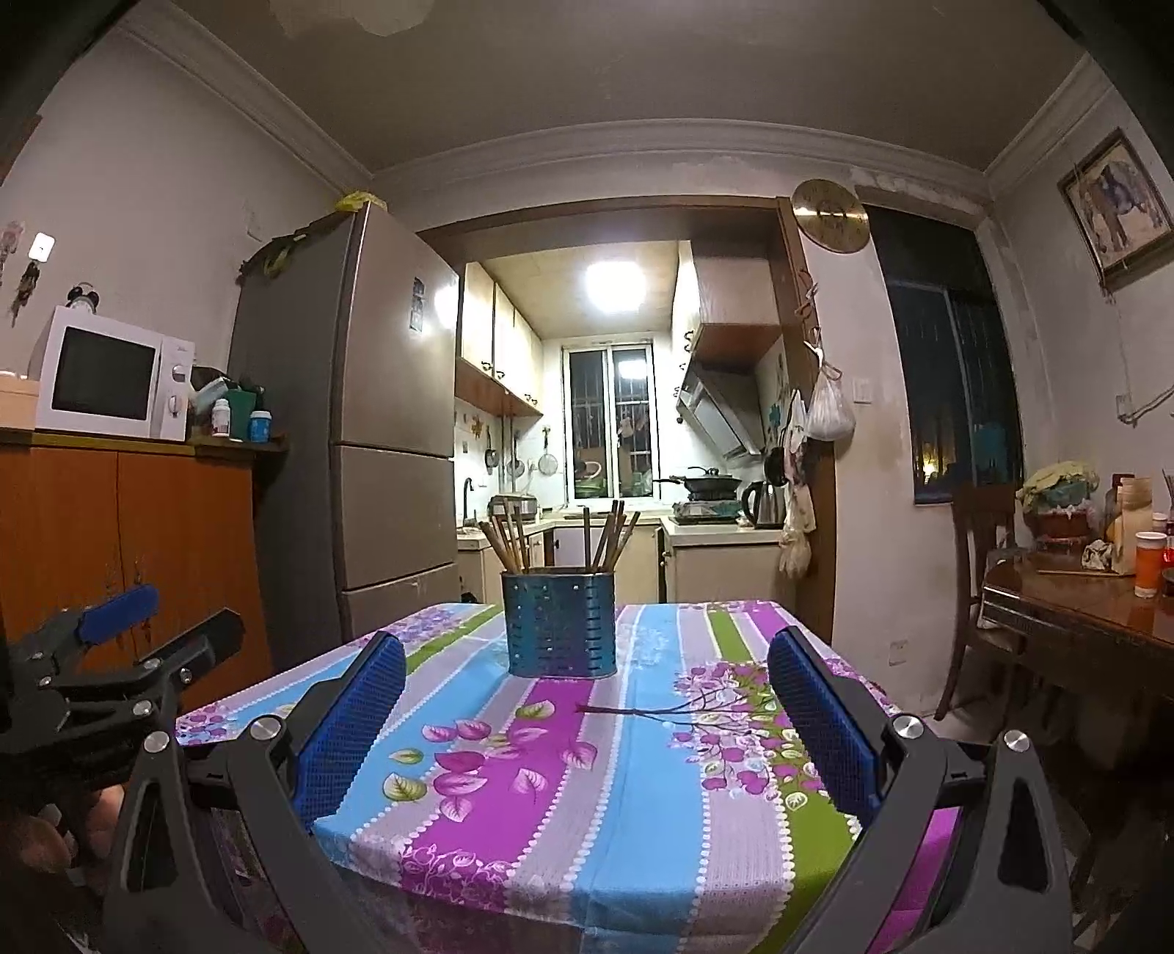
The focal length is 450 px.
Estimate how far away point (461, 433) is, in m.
3.01
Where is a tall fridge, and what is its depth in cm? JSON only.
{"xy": [348, 336], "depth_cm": 95.2}
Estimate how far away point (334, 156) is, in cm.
135.4
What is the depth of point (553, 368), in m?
3.78
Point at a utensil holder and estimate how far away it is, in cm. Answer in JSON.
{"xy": [560, 614], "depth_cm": 56.3}
